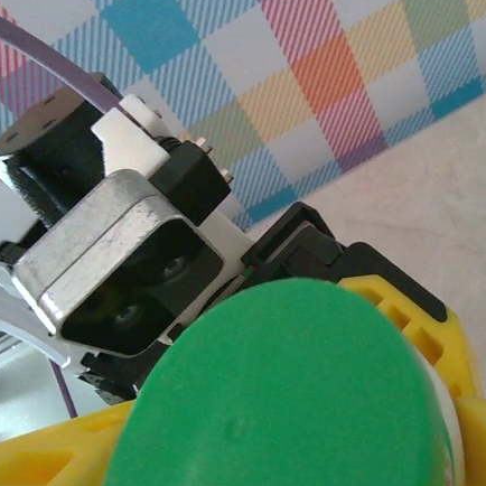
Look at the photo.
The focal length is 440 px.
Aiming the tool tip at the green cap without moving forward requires 0.2 centimeters to the left and 2.4 centimeters up.
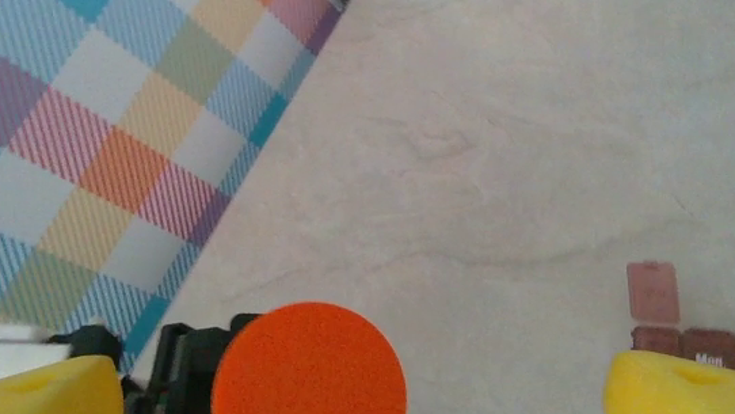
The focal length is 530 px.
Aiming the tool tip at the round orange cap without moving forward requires 1.3 centimeters to the left and 3.6 centimeters down.
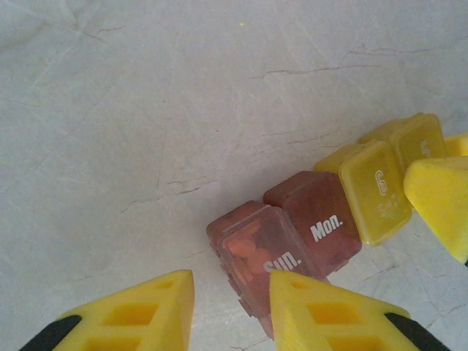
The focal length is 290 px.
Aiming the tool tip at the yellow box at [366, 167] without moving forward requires 5.5 centimeters to the right and 2.4 centimeters up.
